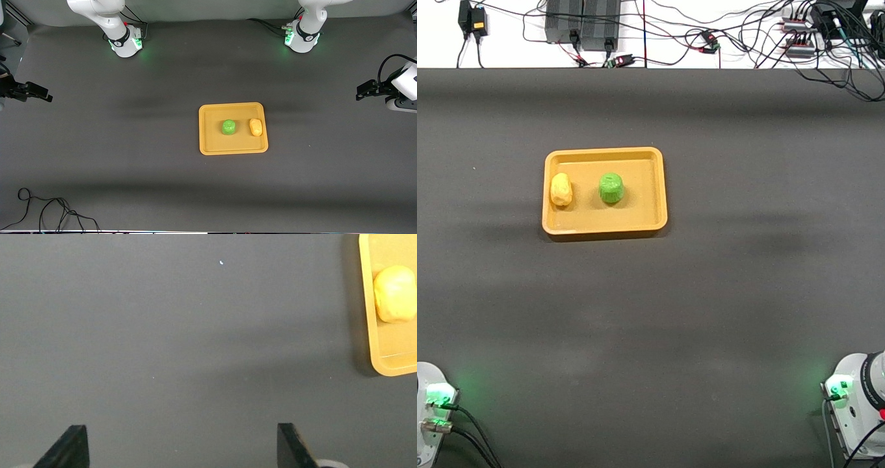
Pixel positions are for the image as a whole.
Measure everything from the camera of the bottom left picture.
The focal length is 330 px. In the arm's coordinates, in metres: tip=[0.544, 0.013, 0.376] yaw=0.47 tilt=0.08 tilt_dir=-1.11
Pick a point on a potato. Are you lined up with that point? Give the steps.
Potato: at (395, 293)
Where the gripper would land: (198, 323)
Gap right in the image ≈ 0.298 m
Gap up in the image ≈ 0.048 m
Image right, in the arm's axes = (cos(yaw), sin(yaw)) = (cos(0.47), sin(0.47)) = (0.892, 0.453)
Image up, in the arm's axes = (-sin(yaw), cos(yaw)) = (-0.453, 0.892)
Move = gap right · image right + gap up · image up = 0.298 · (0.892, 0.453) + 0.048 · (-0.453, 0.892) = (0.244, 0.178) m
New position = tip + move = (0.544, 0.013) + (0.244, 0.178) = (0.788, 0.191) m
Distance to move = √(0.244² + 0.178²) = 0.302 m
Lined up (within 0.02 m)? 0.302 ≥ 0.02, so no
